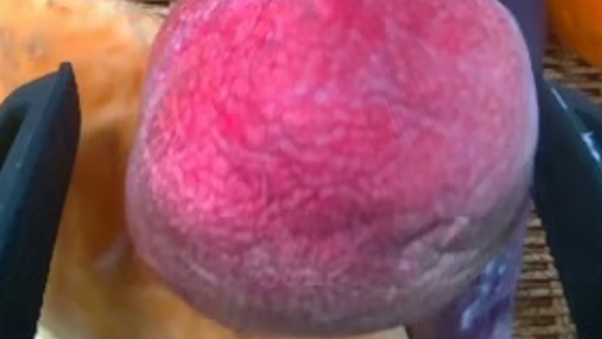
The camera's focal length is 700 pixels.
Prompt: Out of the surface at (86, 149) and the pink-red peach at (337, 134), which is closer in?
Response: pink-red peach at (337, 134)

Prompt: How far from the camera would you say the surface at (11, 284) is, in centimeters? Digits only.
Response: 9.4

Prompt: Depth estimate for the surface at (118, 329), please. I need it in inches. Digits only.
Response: 5.3

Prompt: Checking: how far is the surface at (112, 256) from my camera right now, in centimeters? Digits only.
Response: 13.2

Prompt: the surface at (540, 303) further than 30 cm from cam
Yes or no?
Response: No.

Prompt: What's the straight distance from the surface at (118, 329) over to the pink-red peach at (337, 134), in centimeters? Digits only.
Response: 6.9

